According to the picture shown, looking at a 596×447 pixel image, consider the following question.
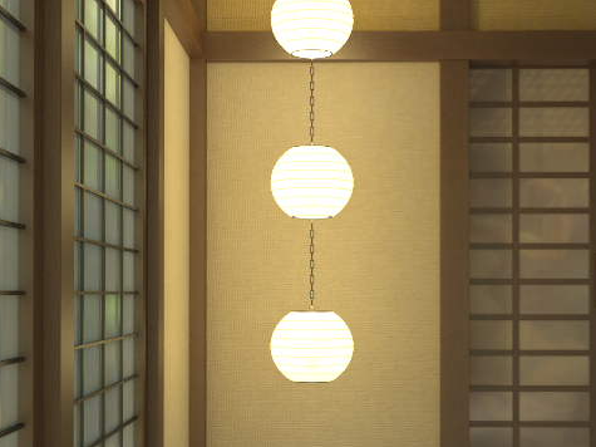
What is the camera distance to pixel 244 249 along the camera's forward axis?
218 inches

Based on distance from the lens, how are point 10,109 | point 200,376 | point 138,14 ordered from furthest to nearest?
point 200,376 > point 138,14 > point 10,109

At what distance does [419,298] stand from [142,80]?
2.05 meters

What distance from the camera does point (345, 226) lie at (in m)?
5.54

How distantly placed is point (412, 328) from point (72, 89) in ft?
10.1

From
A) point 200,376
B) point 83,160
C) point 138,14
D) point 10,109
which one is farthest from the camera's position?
point 200,376

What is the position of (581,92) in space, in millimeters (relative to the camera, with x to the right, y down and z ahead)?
(1443, -665, 5684)

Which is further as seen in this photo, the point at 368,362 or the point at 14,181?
the point at 368,362

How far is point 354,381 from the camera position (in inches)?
216

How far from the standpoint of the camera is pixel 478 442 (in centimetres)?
559

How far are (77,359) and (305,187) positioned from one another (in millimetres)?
1815

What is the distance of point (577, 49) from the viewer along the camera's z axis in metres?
5.49

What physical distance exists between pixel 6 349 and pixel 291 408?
3.19 meters

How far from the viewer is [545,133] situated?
5673mm

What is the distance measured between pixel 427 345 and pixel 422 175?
849 millimetres

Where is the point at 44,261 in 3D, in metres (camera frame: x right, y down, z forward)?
(-0.60, 0.09, 2.63)

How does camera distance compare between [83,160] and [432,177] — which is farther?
[432,177]

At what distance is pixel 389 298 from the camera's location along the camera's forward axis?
5516 mm

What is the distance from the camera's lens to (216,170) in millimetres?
5577

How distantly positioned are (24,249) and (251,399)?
3.10 metres

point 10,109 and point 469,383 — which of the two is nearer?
point 10,109

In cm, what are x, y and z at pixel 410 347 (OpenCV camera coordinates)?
(56, 61, 550)

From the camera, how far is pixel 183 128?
17.3 ft
